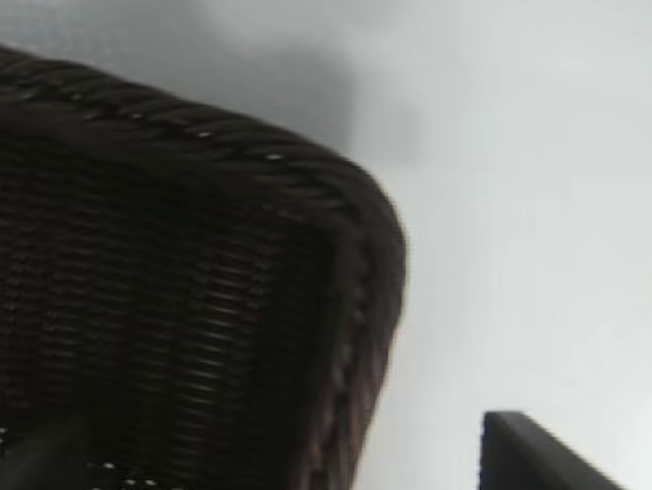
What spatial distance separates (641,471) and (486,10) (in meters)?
0.173

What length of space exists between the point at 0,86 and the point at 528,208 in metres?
0.184

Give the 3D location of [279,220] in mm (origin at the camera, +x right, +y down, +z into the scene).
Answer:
(-18, -10, 317)

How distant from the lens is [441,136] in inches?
12.21

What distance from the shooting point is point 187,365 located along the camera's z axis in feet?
1.067

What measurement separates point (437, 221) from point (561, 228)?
0.043 metres

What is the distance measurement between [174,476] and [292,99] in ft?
0.514

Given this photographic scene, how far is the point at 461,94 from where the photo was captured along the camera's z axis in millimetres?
309

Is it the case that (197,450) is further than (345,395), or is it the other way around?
(197,450)

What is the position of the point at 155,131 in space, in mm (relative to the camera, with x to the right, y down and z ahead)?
(-48, -32, 230)

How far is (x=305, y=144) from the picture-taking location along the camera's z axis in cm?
22.1

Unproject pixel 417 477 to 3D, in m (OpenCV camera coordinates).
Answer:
(0.034, 0.088, 0.313)

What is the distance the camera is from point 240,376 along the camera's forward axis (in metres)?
0.321

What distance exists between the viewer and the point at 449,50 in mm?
309

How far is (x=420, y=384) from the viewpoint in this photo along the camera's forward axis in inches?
12.31

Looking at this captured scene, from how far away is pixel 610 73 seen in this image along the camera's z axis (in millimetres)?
300

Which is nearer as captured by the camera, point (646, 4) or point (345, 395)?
point (345, 395)

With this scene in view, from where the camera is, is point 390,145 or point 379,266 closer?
point 379,266

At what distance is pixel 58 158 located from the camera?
13.11 inches

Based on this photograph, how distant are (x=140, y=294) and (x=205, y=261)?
0.030m

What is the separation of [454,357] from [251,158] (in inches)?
5.08
